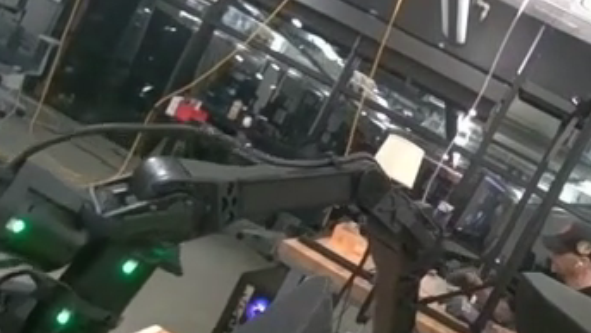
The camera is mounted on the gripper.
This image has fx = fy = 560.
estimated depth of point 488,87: 419.3 cm
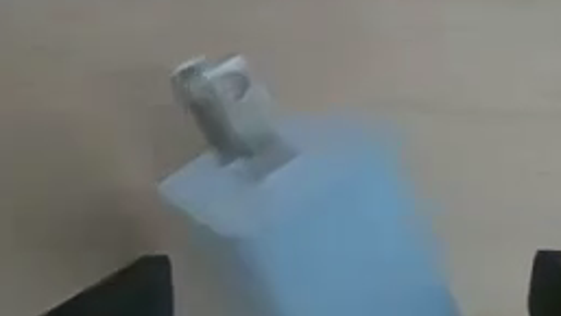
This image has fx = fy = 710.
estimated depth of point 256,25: 11.6 cm
